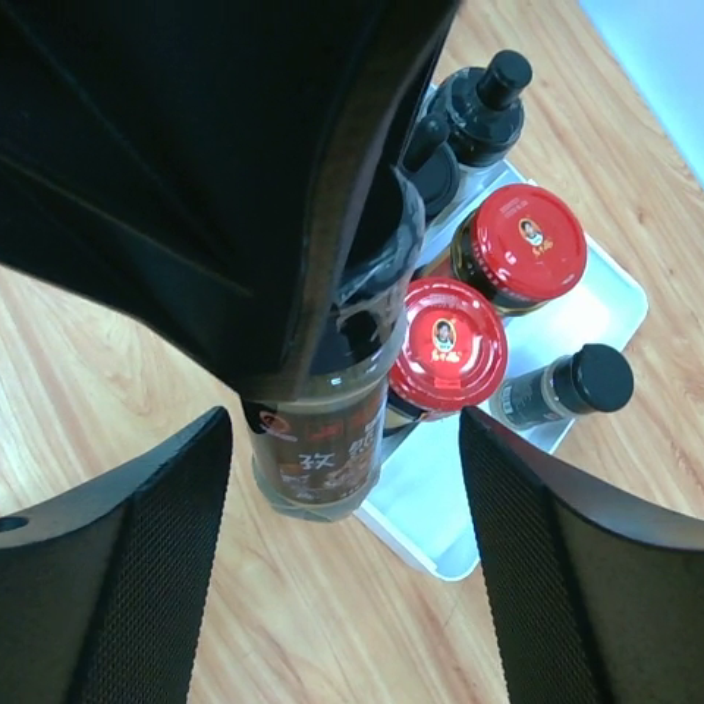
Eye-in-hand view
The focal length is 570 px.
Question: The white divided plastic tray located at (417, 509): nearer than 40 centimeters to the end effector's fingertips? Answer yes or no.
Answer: yes

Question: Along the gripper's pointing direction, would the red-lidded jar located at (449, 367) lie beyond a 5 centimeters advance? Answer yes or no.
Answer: yes

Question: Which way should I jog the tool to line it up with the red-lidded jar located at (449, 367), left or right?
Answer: right

